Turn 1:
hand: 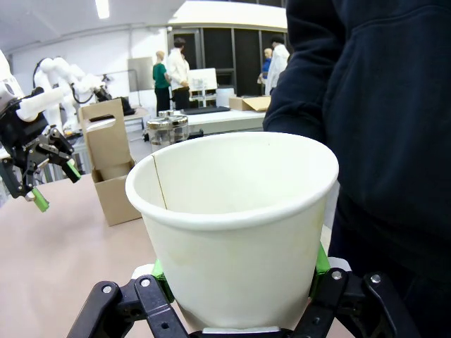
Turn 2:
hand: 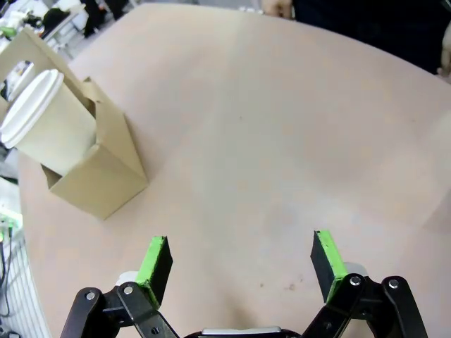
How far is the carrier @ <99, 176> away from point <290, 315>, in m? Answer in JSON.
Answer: {"result_m": 0.23}
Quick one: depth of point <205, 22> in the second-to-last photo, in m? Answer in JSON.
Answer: {"result_m": 5.56}
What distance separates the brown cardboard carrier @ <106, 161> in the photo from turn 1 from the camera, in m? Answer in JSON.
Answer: {"result_m": 0.51}
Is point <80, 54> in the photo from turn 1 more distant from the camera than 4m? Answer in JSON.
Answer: {"result": true}
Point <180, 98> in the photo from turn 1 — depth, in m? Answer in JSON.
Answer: {"result_m": 3.97}
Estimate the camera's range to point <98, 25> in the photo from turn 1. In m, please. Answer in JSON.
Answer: {"result_m": 4.40}
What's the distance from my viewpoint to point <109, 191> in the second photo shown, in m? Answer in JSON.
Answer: {"result_m": 0.28}
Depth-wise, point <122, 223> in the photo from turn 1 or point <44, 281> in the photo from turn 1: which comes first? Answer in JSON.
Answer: {"result": "point <44, 281> in the photo from turn 1"}
